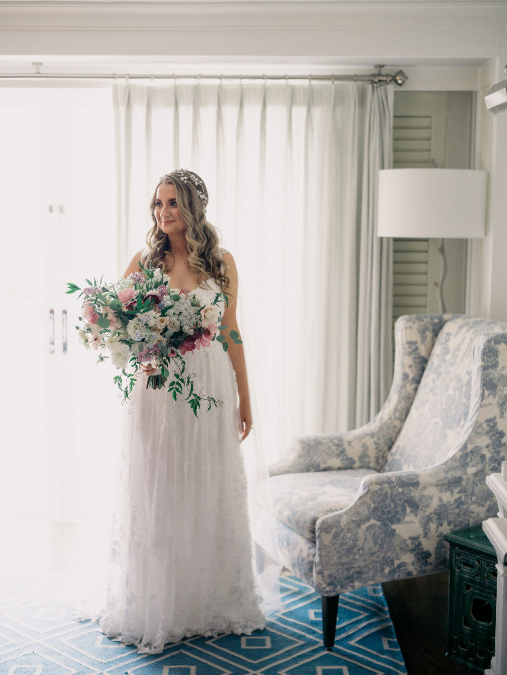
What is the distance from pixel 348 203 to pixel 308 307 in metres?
0.60

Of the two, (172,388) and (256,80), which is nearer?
(172,388)

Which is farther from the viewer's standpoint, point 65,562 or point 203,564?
point 65,562

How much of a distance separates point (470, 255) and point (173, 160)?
5.59 ft

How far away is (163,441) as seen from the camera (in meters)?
2.39

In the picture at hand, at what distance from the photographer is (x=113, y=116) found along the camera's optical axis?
11.3ft

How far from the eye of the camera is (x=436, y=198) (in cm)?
295

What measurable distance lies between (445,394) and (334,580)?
0.97m

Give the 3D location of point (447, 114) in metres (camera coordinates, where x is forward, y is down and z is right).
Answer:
(3.51, -1.23, 1.07)

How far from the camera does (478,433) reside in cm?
247

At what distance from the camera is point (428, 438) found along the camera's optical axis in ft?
9.21

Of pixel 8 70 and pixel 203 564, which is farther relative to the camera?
pixel 8 70

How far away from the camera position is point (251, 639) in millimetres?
2467

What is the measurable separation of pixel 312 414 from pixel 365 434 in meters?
0.52

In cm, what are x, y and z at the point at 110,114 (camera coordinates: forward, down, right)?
(361, -126, -81)

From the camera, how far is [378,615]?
8.70 feet

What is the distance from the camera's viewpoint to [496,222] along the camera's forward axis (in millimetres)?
3186

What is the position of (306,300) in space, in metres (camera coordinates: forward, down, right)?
(3.49, -0.20, 0.29)

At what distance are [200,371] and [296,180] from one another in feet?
4.98

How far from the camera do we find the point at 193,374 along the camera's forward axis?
2340 millimetres

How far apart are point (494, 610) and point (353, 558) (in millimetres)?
499
